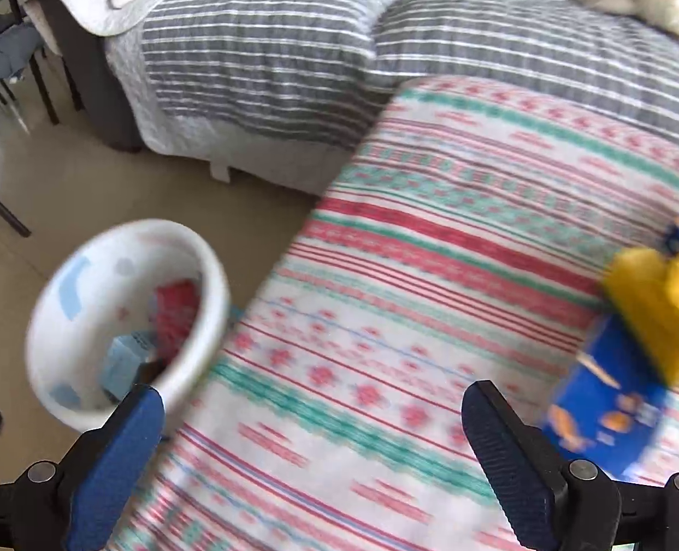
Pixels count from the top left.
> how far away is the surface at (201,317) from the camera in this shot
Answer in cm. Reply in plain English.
The z-distance from the camera to the surface at (201,317) is 25.2 cm.
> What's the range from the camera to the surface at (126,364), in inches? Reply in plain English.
The distance between the lens and the surface at (126,364) is 12.0 in.
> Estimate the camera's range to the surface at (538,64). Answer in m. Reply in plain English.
From the lens, the surface at (538,64) is about 0.348 m away.
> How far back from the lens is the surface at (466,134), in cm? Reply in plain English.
In this image, the depth of the surface at (466,134) is roughly 32.1 cm.
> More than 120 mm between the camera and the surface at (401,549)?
yes
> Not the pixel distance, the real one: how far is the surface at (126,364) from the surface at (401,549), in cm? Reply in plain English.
A string stretched from the surface at (126,364) to the surface at (401,549) would measure 27.1 cm.
